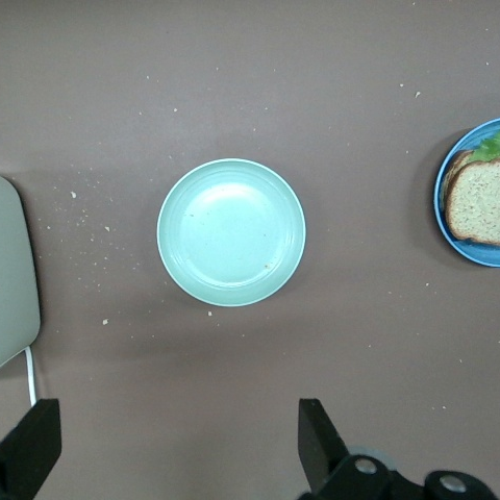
The separation between the fingertips and the blue plate at pixel 231,219 measures 0.403 m.
